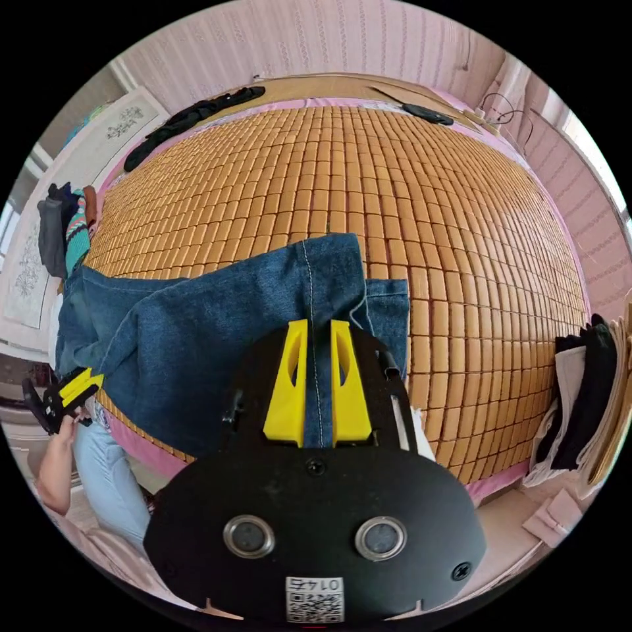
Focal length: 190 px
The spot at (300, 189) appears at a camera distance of 8.8 in.
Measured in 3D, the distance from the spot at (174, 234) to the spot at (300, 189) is 8.8 in.
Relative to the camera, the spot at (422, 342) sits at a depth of 6.8 in.
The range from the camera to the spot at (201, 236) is 9.0 in.
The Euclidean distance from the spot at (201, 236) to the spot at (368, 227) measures 9.4 in.
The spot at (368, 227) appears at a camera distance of 8.1 in.
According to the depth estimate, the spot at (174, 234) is 9.4 in from the camera.
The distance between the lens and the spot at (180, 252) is 9.0 in.
